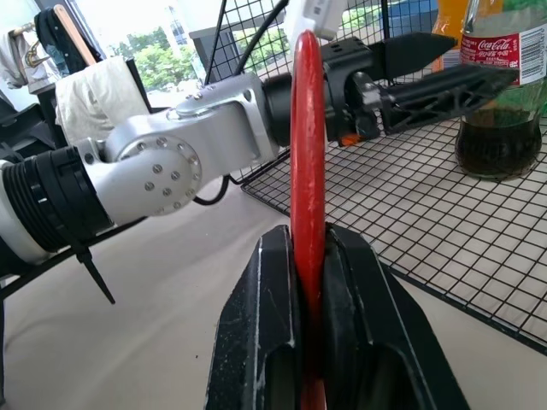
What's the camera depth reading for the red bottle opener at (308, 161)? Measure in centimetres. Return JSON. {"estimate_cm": 6.8}
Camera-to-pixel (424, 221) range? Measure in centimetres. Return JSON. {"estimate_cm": 24.2}
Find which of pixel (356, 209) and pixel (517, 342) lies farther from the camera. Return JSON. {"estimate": "pixel (356, 209)"}
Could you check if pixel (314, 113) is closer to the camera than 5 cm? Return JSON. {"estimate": false}
